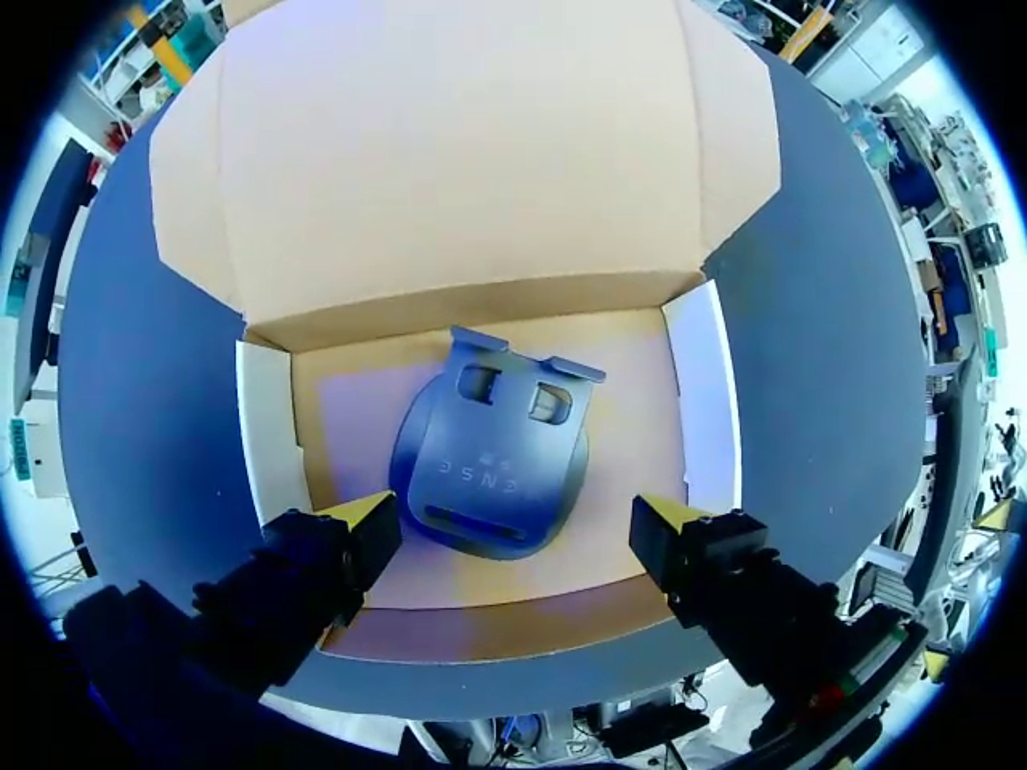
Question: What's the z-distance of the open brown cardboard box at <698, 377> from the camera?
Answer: 131 millimetres

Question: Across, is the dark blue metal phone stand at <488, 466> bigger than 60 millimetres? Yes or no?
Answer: yes

